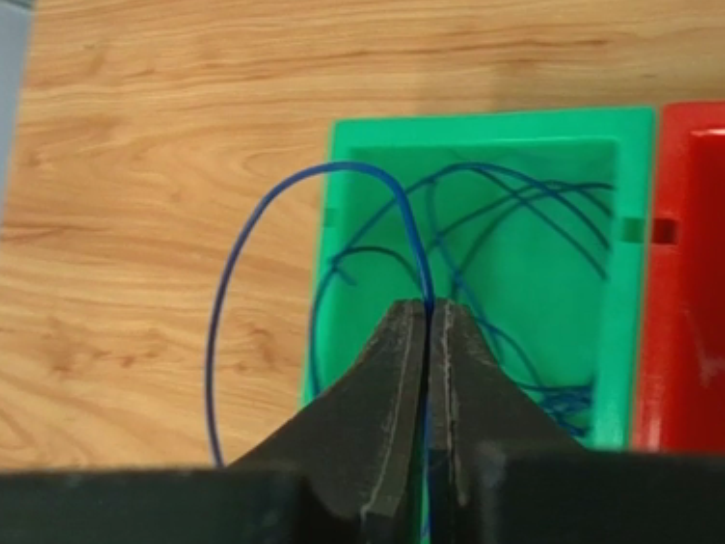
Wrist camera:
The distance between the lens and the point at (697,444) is 227 mm.
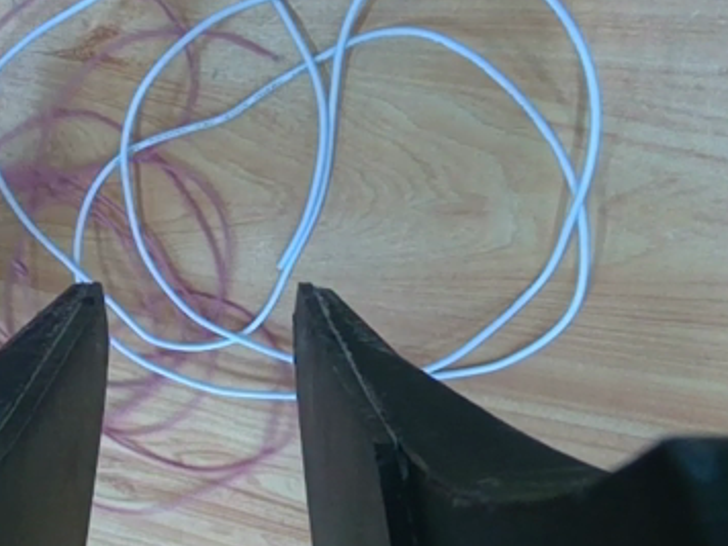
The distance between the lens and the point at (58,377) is 99 mm.
